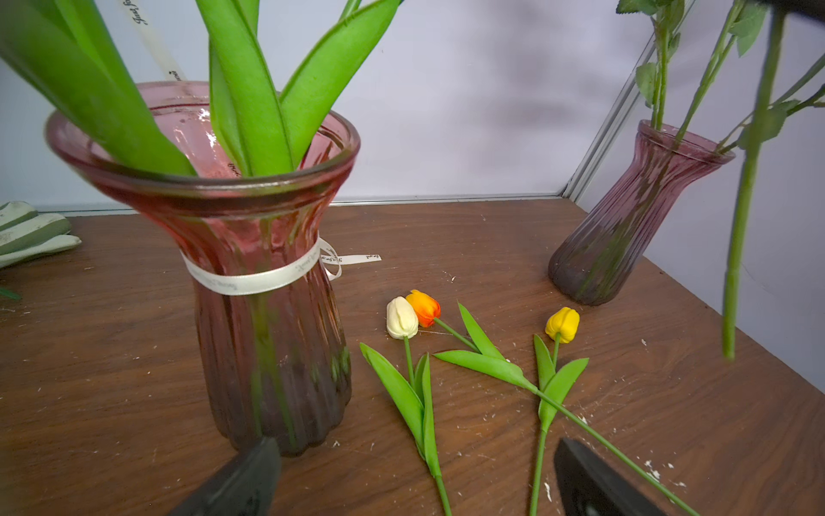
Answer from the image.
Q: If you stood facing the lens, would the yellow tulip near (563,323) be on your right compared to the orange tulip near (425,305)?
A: no
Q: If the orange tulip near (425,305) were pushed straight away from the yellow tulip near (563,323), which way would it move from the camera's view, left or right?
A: left
